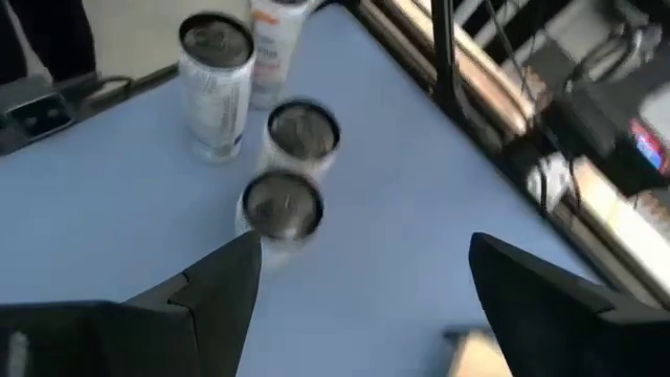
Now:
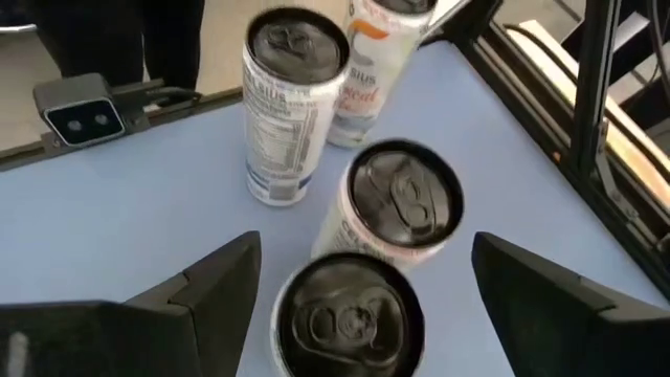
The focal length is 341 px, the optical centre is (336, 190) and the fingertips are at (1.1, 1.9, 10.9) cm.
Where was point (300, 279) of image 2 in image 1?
[248, 190]
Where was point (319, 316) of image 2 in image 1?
[263, 207]
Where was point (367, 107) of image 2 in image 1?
[275, 74]
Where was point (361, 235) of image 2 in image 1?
[282, 161]
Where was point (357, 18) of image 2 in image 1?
[255, 9]
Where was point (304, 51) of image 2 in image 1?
[221, 44]
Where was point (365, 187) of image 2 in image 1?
[281, 134]
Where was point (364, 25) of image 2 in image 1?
[262, 14]
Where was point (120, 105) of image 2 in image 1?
[66, 98]
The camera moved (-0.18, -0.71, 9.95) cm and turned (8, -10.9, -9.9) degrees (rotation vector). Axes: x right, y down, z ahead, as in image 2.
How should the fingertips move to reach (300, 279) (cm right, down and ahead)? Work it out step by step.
In image 1: (248, 190)
Lens distortion: small
Without the rotation = (248, 190) rotated by (-8, 10.9, 9.9) degrees = (311, 228)
Parallax in y = 228 − 279 = -51 px
Pixels from centre = 228 − 190 = 38 px
Depth = (focal length × move down − pixels from centre × move ahead) ÷ parallax = (341 × (-0.71) − 38 × 9.95) ÷ (-51) = (-242.11 − 378.1) ÷ (-51) = -620.21 ÷ (-51) = 12.2 cm
Right of the camera = (x − centre x) × depth ÷ focal length = (300 − 336) × 12.2 ÷ 341 = -1.3 cm
Down from the camera = (y − centre y) × depth ÷ focal length = (279 − 190) × 12.2 ÷ 341 = 3.2 cm
From the fingertips = (right, down, depth) − fingertips = (-1.3, 3.2, 12.2) − (1.1, 1.9, 10.9) = (-2.4, 1.3, 1.3) cm
Would closing now pinch that exact spot? maybe
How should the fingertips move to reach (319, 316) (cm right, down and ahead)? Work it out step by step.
In image 1: (263, 207)
Lens distortion: small
Without the rotation = (263, 207) rotated by (-8, 10.9, 9.9) degrees = (322, 247)
Parallax in y = 247 − 316 = -69 px
Pixels from centre = 247 − 190 = 57 px
Depth = (focal length × move down − pixels from centre × move ahead) ÷ parallax = (341 × (-0.71) − 57 × 9.95) ÷ (-69) = (-242.11 − 567.15) ÷ (-69) = -809.26 ÷ (-69) = 11.7 cm
Right of the camera = (x − centre x) × depth ÷ focal length = (319 − 336) × 11.7 ÷ 341 = -0.6 cm
Down from the camera = (y − centre y) × depth ÷ focal length = (316 − 190) × 11.7 ÷ 341 = 4.3 cm
From the fingertips = (right, down, depth) − fingertips = (-0.6, 4.3, 11.7) − (1.1, 1.9, 10.9) = (-1.7, 2.4, 0.8) cm
Would closing now pinch that exact spot? no
